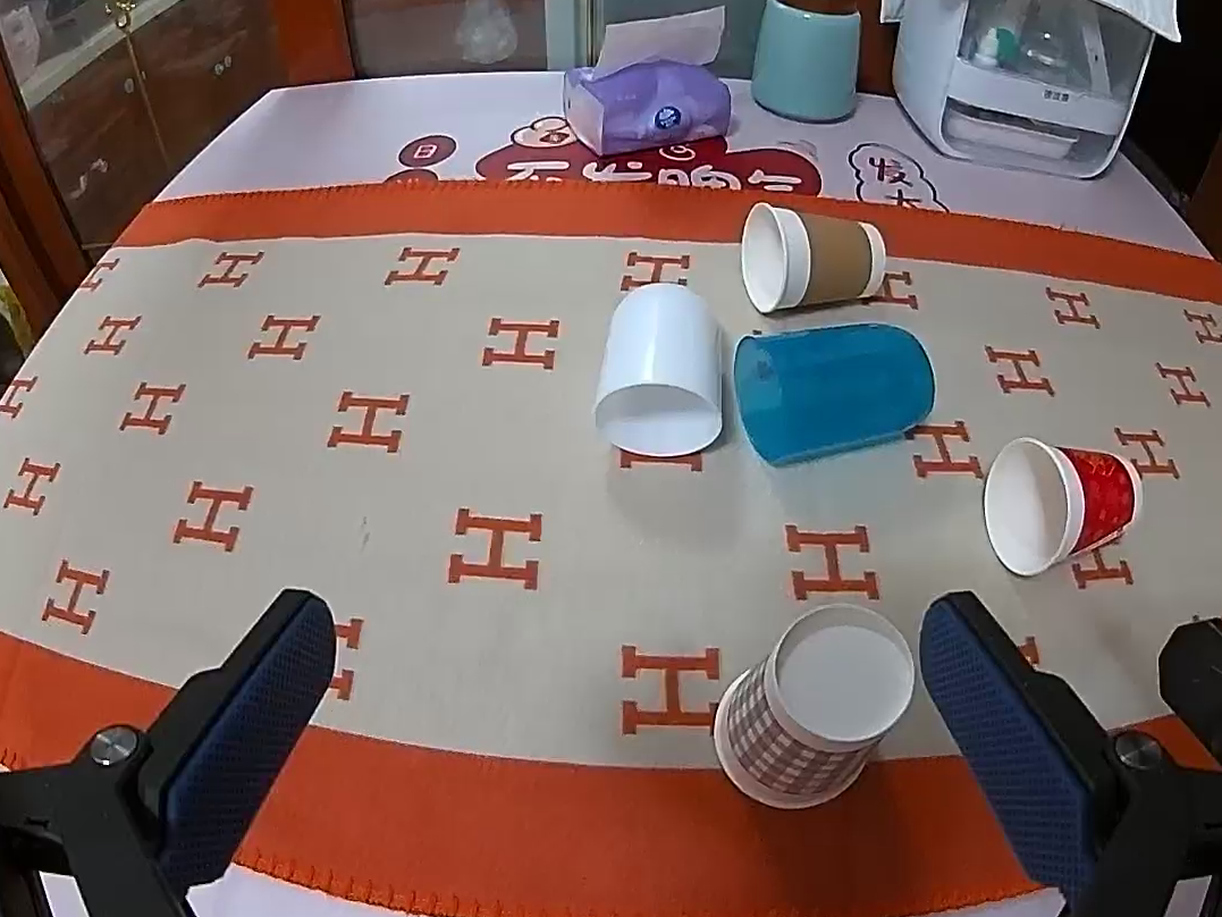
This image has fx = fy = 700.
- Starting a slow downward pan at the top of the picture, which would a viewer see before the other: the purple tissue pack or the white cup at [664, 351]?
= the purple tissue pack
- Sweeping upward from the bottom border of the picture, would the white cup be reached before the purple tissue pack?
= yes
